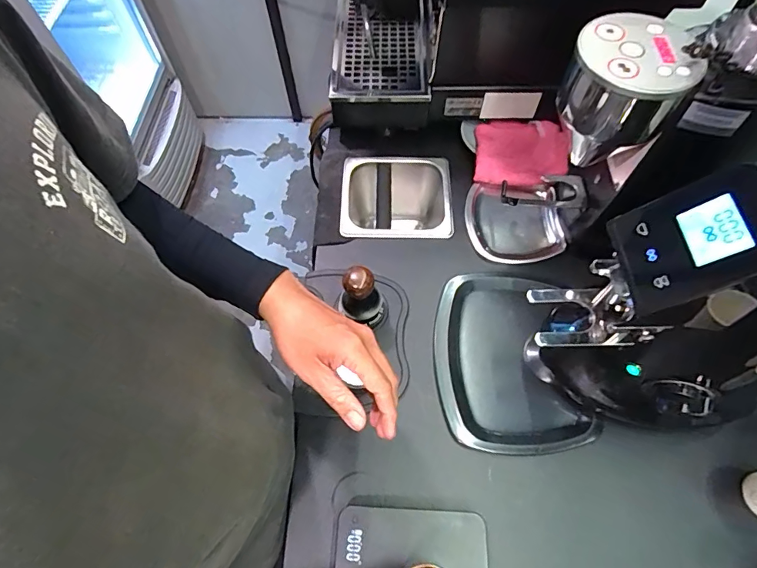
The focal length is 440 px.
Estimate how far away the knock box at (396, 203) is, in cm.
78.0
